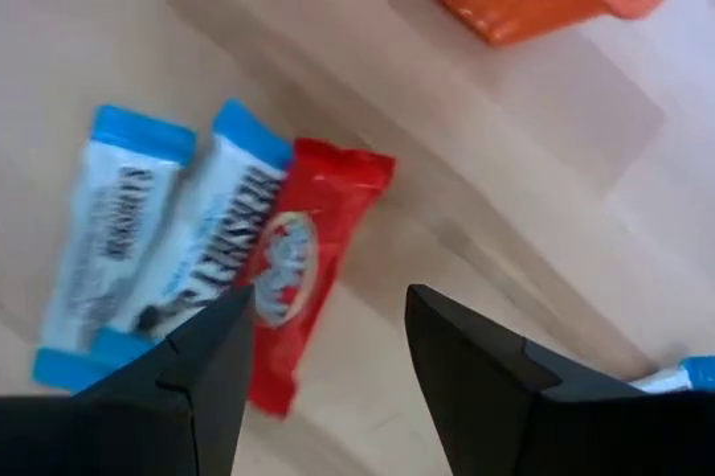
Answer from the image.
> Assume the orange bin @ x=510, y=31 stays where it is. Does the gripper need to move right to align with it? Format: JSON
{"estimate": true}
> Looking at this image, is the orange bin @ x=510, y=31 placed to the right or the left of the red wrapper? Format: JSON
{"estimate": "right"}
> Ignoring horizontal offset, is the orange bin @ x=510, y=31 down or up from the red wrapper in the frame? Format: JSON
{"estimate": "up"}
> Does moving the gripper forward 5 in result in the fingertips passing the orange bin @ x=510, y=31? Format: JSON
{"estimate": true}
